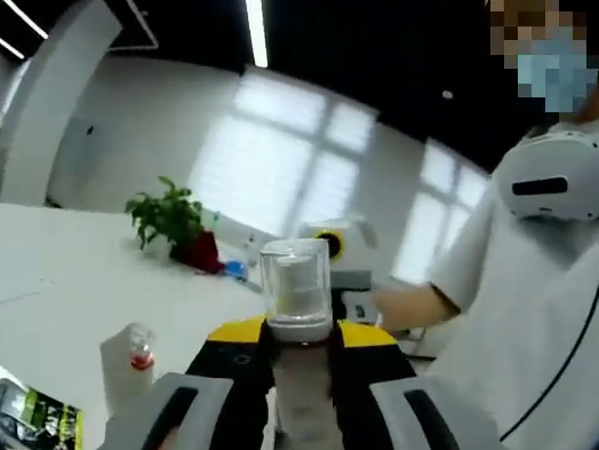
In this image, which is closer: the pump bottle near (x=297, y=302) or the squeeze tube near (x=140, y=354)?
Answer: the pump bottle
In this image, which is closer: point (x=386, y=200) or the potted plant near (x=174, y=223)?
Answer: the potted plant near (x=174, y=223)
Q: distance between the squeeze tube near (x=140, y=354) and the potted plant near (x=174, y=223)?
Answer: about 0.78 m
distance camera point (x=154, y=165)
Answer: about 2.36 m
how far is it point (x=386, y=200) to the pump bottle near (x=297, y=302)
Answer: about 2.75 m
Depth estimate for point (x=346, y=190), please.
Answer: about 2.59 m
